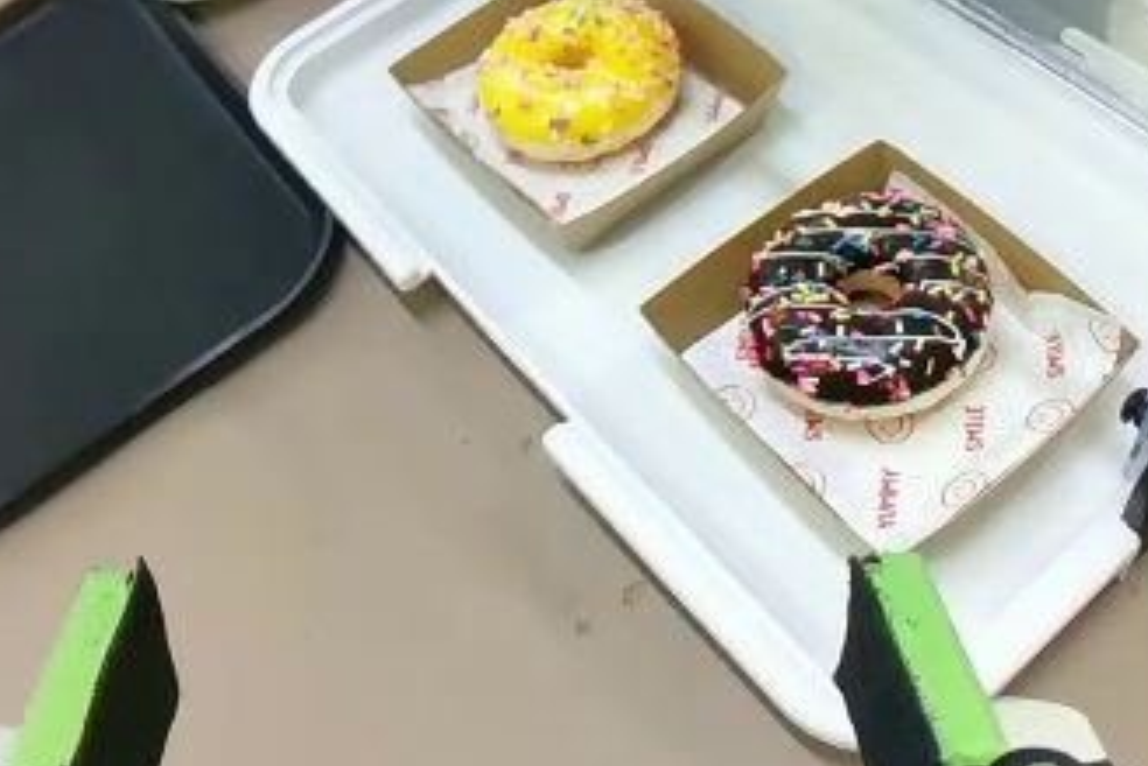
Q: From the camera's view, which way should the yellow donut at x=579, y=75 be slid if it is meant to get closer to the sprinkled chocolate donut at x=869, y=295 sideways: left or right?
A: right
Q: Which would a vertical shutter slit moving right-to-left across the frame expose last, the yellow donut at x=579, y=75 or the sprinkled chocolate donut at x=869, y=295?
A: the yellow donut
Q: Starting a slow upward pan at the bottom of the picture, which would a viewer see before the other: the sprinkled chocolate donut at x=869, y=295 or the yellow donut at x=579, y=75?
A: the sprinkled chocolate donut
